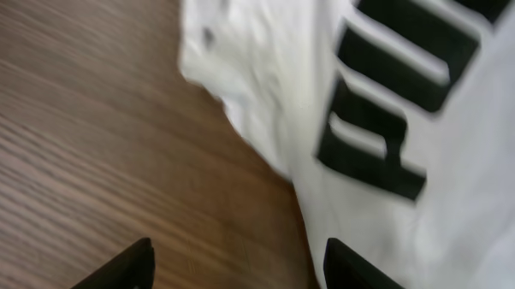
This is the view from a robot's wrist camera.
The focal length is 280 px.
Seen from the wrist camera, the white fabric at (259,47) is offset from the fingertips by 11 mm right.
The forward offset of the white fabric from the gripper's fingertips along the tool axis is 99 mm.
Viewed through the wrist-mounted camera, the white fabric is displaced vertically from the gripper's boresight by 58 mm up.
